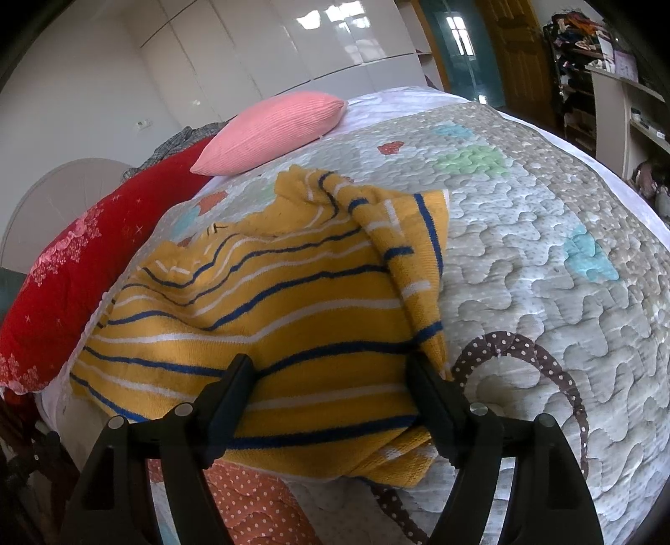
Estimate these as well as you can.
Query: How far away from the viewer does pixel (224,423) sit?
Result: 7.5cm
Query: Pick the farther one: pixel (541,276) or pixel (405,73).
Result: pixel (405,73)
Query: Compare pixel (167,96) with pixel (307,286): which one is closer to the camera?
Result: pixel (307,286)
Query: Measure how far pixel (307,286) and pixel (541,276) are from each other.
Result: 12.9cm
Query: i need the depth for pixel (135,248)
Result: 50.4cm
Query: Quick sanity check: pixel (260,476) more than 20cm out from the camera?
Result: no
